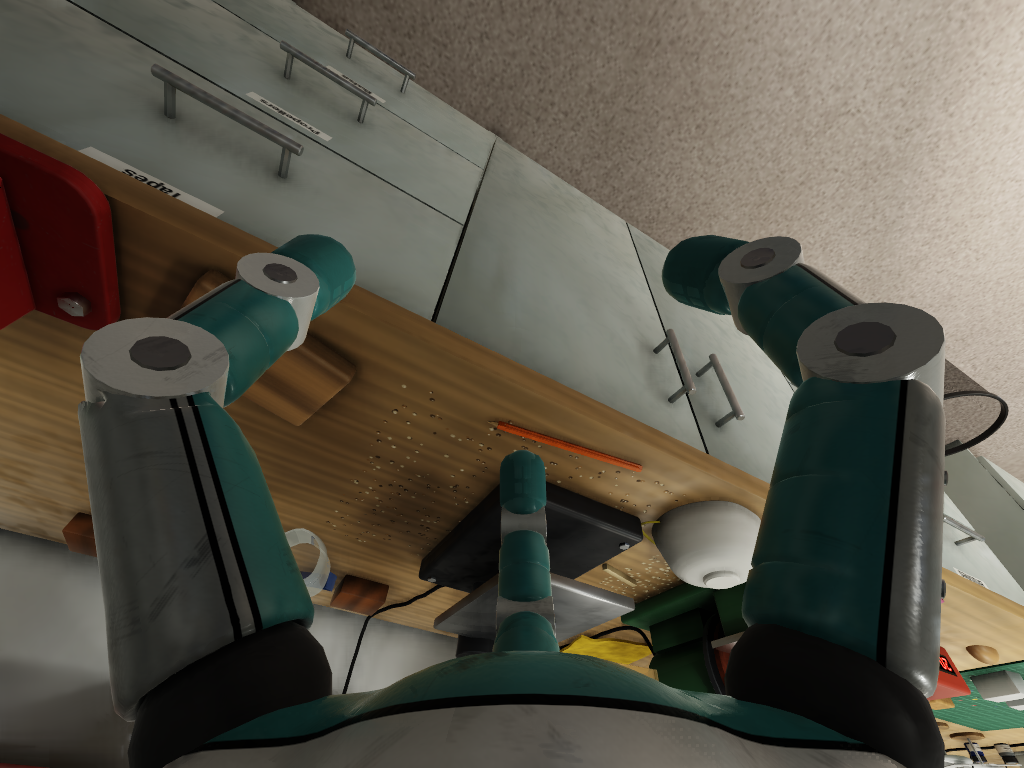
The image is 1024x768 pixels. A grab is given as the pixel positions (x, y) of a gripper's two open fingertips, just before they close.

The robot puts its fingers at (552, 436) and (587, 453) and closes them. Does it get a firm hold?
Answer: No

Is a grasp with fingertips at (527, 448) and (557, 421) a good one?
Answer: Yes

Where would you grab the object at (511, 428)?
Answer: [[557, 457], [579, 429]]

